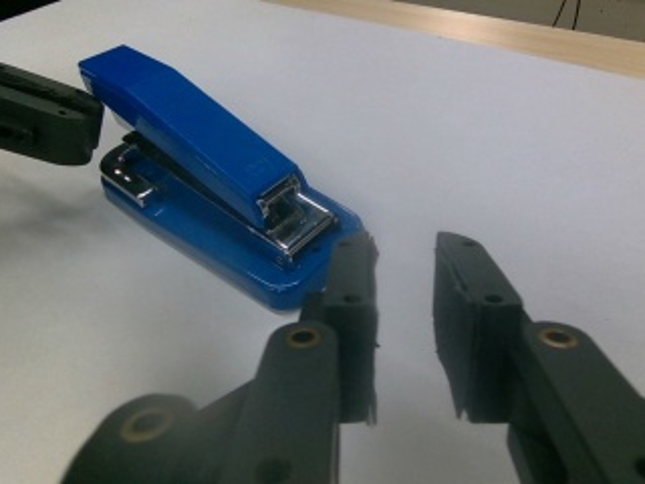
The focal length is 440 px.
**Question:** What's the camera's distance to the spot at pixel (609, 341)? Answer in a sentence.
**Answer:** The depth is 5.1 inches.

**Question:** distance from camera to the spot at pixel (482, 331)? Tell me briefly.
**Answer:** Roughly 2.7 inches.

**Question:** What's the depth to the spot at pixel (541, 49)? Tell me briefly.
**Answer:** Roughly 12.2 inches from the viewpoint.

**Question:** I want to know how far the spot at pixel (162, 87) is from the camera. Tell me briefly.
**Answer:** Estimated at 6.8 inches.

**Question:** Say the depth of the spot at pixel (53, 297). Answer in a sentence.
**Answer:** It's about 7.1 inches away.

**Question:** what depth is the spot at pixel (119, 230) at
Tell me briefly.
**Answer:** Close to 8.0 inches.

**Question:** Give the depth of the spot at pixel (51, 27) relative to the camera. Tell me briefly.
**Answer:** 16.4 inches or so.

